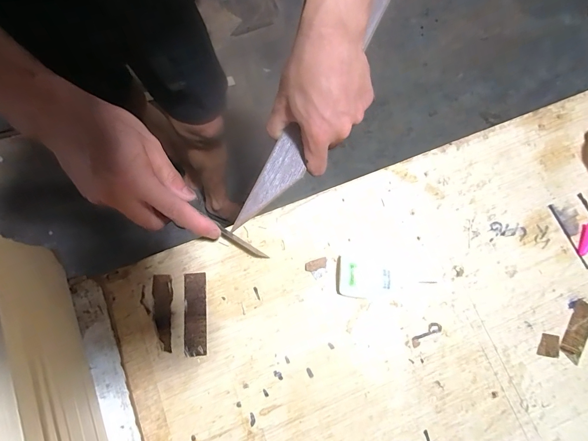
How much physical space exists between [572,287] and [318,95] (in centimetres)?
30.9

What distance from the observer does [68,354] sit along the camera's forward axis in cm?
26.2

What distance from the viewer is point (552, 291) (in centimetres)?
31.2

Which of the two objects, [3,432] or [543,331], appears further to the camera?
[543,331]

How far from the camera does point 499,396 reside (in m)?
0.288

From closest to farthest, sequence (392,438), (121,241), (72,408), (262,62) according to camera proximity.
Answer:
(72,408) → (392,438) → (121,241) → (262,62)

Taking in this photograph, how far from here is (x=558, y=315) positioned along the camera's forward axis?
12.06 inches

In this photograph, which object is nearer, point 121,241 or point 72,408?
point 72,408

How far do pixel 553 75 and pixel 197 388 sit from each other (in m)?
1.722

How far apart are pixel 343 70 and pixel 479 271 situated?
23.3cm

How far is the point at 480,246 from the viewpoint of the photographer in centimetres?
32.2

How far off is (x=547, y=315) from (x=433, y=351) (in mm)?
119

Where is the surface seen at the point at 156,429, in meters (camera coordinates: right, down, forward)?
(-0.121, 0.182, 0.276)

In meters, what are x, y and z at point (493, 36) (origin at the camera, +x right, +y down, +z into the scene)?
(0.870, -0.803, 1.376)

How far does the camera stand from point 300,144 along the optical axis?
12.57 inches

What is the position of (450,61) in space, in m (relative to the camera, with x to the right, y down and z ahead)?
(0.663, -0.678, 1.344)

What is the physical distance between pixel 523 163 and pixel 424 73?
1.164 metres

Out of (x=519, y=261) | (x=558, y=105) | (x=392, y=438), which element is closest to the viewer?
(x=392, y=438)

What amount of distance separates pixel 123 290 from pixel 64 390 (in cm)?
8.9

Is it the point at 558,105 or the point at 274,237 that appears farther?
the point at 558,105

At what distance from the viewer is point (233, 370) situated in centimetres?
28.9

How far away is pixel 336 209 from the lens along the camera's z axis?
1.077ft

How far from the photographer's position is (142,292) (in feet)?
0.994
